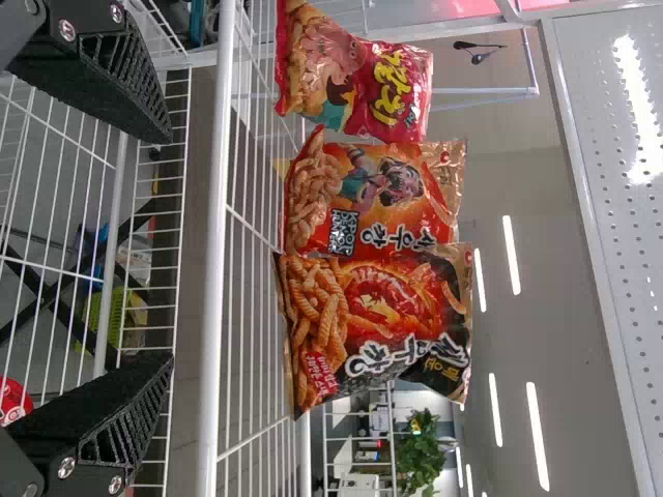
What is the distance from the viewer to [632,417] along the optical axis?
420 millimetres

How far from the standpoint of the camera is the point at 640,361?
0.43 metres

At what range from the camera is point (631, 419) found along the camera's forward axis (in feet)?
1.38

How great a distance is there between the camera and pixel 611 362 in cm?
43.8
